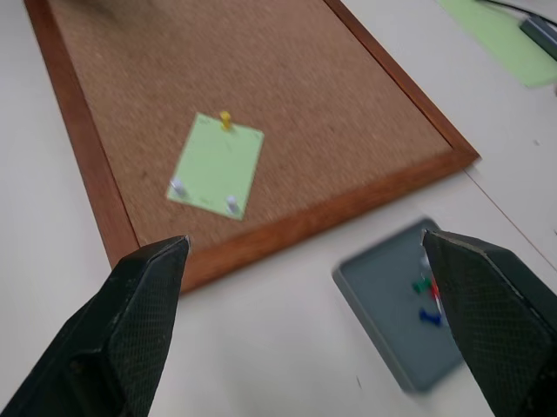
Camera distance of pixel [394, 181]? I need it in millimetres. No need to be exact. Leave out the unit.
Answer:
260
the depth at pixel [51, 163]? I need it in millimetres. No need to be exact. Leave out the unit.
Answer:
226
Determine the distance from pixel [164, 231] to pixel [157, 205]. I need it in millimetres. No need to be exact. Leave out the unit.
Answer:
19
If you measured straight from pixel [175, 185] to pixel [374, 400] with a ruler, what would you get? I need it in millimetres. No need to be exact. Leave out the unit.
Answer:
177
